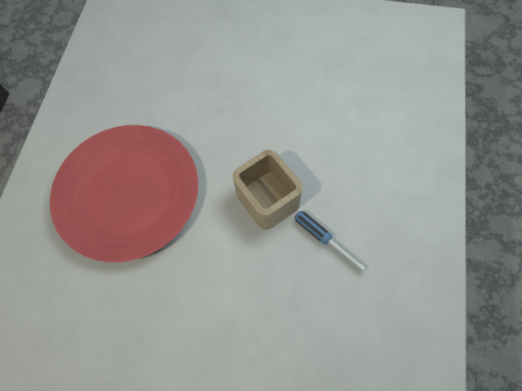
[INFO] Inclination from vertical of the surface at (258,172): 0°
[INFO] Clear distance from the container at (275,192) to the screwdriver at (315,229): 0.6 centimetres
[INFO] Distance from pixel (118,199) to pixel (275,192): 23.5 centimetres
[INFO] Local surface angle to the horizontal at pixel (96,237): 22°
